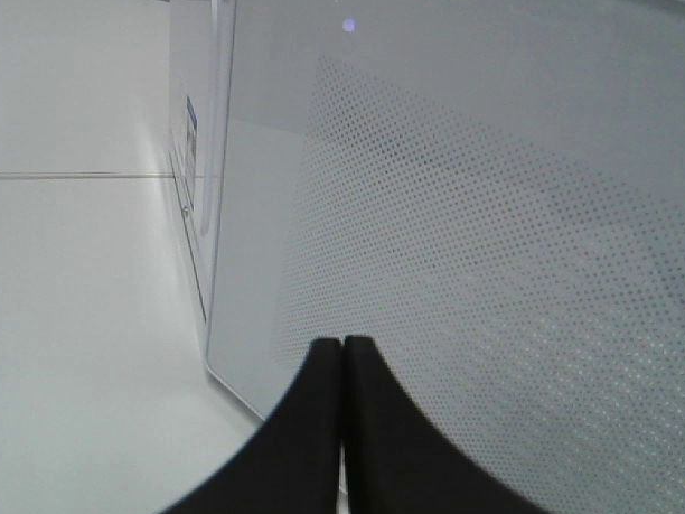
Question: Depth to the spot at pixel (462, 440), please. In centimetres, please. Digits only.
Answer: 20.3

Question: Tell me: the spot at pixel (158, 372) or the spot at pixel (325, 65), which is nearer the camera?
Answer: spot at pixel (325, 65)

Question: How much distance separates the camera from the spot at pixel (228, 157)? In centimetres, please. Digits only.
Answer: 23.1

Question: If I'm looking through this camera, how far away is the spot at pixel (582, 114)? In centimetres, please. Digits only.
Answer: 14.0

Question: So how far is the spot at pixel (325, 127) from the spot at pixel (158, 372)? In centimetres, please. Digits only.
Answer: 19.0

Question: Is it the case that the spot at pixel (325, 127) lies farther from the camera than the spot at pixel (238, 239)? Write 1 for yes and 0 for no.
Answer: 0

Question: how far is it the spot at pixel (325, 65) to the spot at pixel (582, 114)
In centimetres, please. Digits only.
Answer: 8.7

